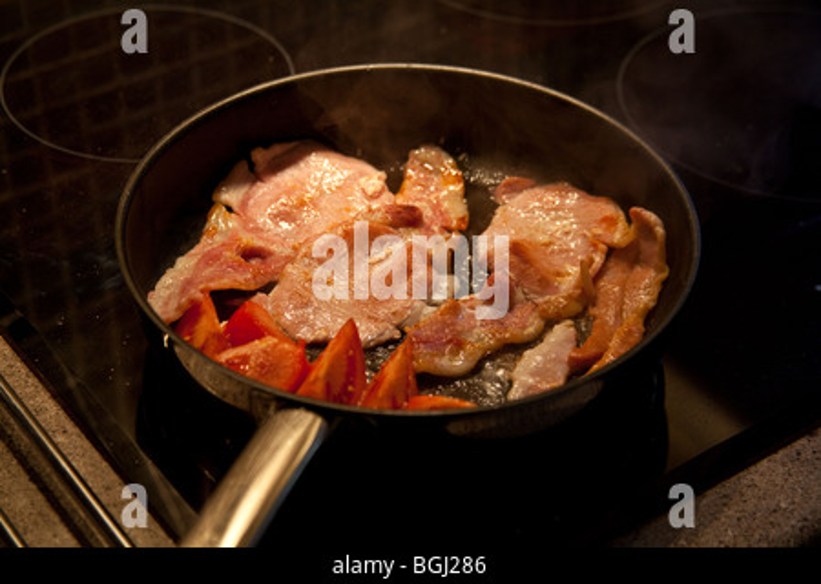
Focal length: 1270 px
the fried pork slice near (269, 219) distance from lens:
68.8cm.
